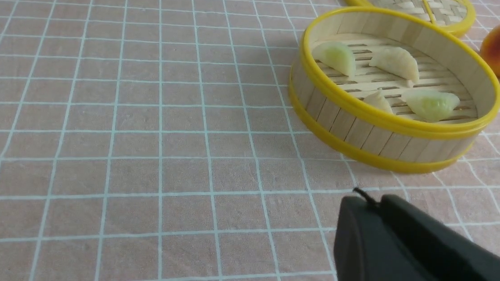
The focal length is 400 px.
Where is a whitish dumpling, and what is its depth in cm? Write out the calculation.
Pixel: (393, 60)
Endpoints: (375, 52), (418, 70)
Size in the image = √((418 - 375)² + (70 - 52)²) = 47 px
True size ≈ 5.4 cm
Distance = focal length · true size / size in the image = 400 · 5.4 / 47 = 46.0 cm
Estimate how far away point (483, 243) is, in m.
0.38
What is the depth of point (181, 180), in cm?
38.6
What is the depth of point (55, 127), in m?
0.41
